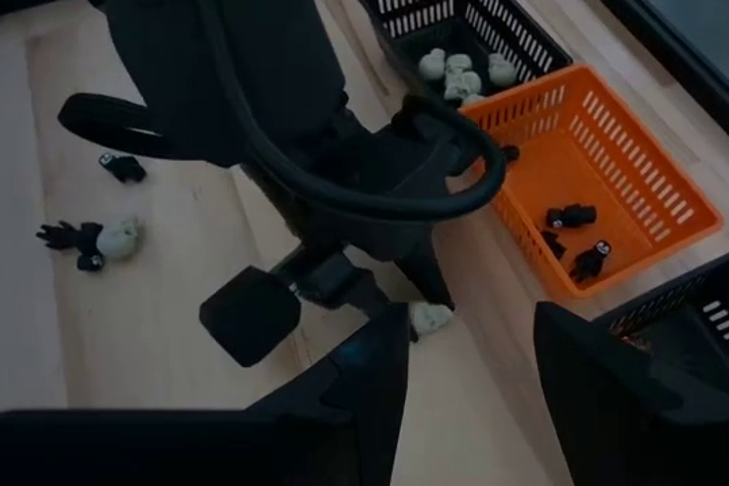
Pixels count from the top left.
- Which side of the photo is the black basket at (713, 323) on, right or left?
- Right
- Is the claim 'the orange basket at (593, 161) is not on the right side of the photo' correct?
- No
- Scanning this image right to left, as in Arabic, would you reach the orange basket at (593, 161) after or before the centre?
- Before
